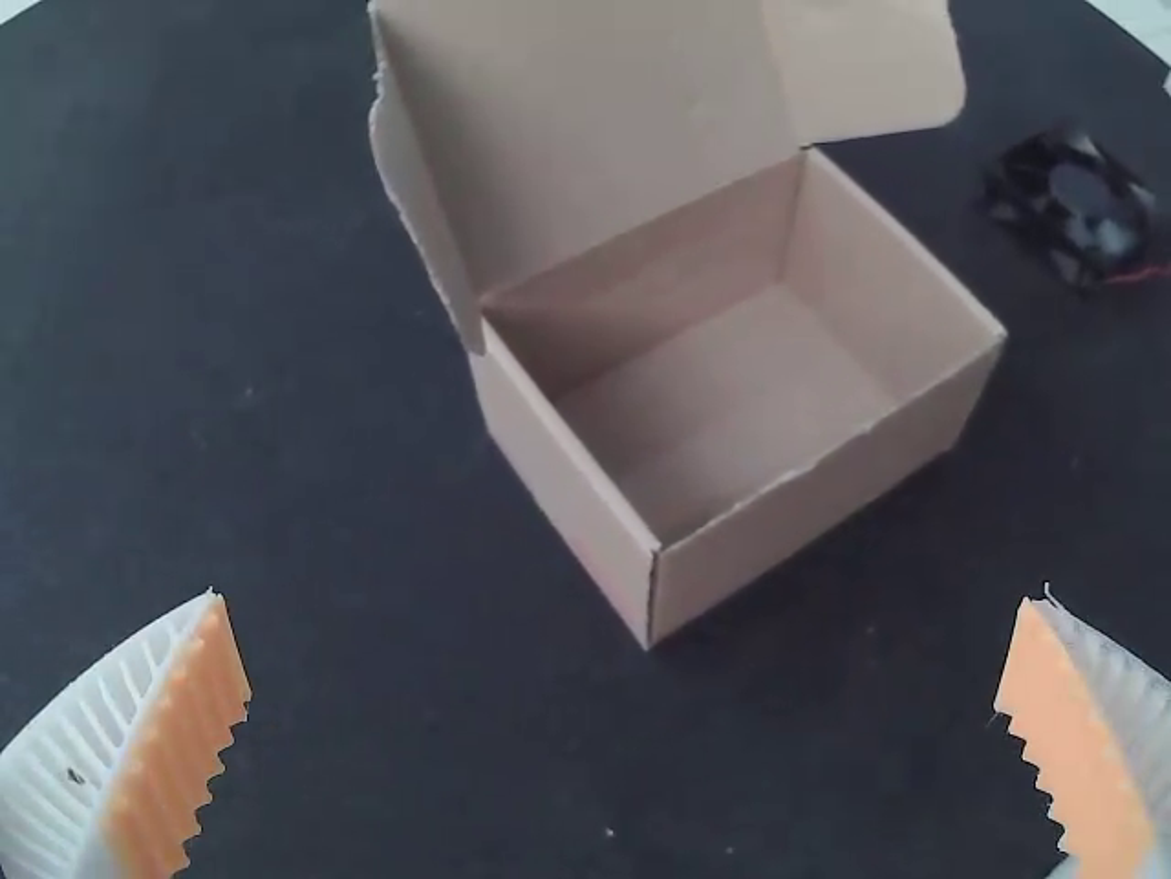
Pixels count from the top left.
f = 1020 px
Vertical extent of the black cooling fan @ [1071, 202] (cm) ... 2.7
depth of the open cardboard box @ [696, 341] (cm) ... 47.9
